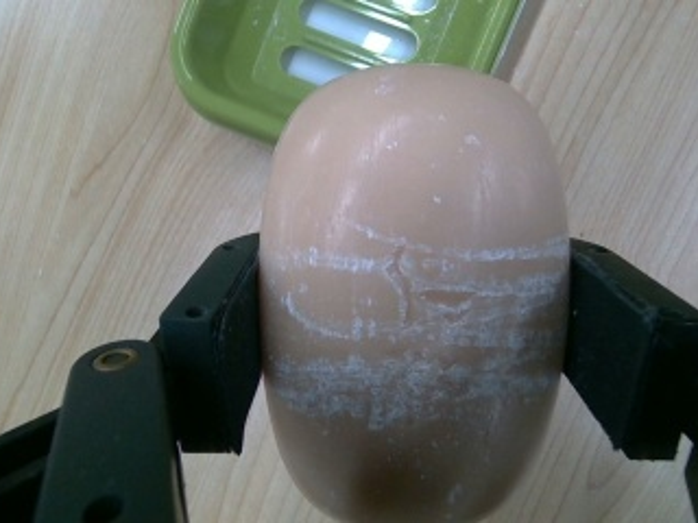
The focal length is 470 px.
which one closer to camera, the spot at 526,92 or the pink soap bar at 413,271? the pink soap bar at 413,271
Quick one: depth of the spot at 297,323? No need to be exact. roughly 7 cm
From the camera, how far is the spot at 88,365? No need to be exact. roughly 6 cm
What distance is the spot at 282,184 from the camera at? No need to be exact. roughly 7 cm
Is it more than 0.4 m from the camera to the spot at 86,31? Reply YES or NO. NO
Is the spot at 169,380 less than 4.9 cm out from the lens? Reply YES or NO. NO
